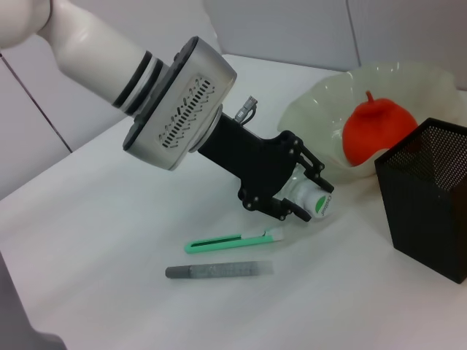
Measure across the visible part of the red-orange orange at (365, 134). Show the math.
True size ~ 8.3 cm
Edge pixels: (345, 155), (396, 104)
Apparent size = sqrt((396 - 345)**2 + (155 - 104)**2) = 72 px
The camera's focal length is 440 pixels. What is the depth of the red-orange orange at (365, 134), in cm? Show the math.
Depth = focal length * true size / apparent size = 440 * 8.3 / 72 = 50.7 cm
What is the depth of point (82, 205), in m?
0.725
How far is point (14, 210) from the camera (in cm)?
79.4
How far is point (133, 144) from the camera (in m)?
0.368
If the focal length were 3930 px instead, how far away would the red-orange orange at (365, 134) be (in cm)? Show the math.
Depth = focal length * true size / apparent size = 3930 * 8.3 / 72 = 453.0 cm
